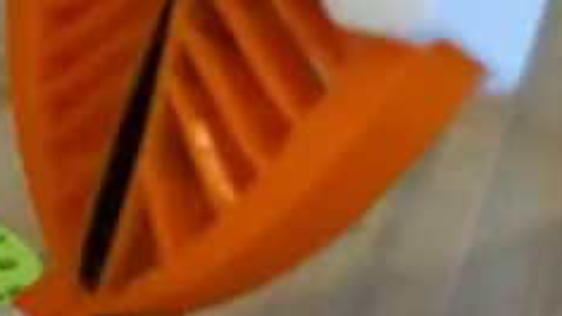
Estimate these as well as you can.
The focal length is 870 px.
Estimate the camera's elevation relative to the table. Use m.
The camera is at 0.290m.
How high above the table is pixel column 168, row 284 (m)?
It's 0.215m up.
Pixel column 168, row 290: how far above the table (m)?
It's 0.214m up.
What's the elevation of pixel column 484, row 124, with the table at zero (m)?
Its height is 0.000m.
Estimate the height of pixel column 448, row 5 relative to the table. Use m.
Its height is 0.253m.
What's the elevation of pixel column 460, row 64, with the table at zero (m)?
Its height is 0.246m.
